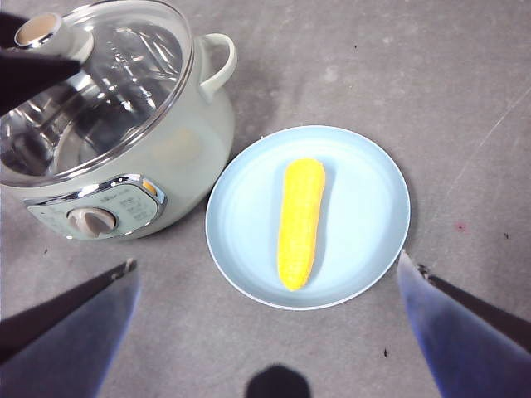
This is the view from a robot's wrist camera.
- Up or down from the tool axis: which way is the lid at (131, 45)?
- In the gripper's own frame, pointing straight at the lid at (131, 45) requires the gripper to move up.
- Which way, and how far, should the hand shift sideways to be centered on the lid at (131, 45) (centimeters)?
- For the lid at (131, 45): 16.0 centimeters to the left.
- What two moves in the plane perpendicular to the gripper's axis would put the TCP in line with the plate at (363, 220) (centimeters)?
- The alignment correction needed for the plate at (363, 220) in the tool frame is 9.0 centimeters to the right and 8.1 centimeters down.
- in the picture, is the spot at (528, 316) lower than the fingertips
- Yes.
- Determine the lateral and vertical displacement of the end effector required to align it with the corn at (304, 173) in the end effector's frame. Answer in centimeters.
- In the end effector's frame, pointing the fingers straight at the corn at (304, 173) calls for a shift of 3.3 centimeters to the right and 3.8 centimeters down.
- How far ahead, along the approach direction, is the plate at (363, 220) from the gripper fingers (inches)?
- 8.6 inches ahead.
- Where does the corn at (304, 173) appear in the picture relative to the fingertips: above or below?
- The corn at (304, 173) appears above the fingertips in the picture.
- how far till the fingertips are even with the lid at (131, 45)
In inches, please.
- That'd be 13.8 inches.
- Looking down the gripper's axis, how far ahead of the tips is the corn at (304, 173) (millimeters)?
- Approx. 235 millimeters.
